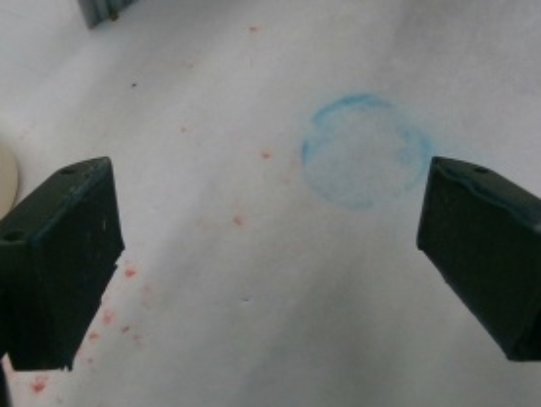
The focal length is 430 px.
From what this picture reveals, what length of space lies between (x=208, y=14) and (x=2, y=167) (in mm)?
122

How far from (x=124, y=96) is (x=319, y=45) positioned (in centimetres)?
9.5

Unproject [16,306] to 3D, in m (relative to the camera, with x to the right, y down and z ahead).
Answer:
(-0.045, 0.018, 0.072)

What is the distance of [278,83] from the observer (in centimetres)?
18.3

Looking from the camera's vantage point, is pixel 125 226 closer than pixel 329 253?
No

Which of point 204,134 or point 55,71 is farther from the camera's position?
point 55,71

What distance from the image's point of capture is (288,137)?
16.9cm

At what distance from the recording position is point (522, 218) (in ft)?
0.25

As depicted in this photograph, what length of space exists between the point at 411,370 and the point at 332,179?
68mm

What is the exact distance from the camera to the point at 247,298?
143 mm

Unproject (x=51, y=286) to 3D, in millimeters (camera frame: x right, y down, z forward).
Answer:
(-39, 15, 74)

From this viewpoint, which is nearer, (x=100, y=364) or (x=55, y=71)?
(x=100, y=364)

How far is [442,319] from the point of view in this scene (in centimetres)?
12.6

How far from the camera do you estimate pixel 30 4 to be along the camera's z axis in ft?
0.87

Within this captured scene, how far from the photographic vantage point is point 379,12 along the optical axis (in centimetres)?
18.7

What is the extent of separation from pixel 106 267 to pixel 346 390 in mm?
77

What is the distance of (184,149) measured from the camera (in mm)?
178
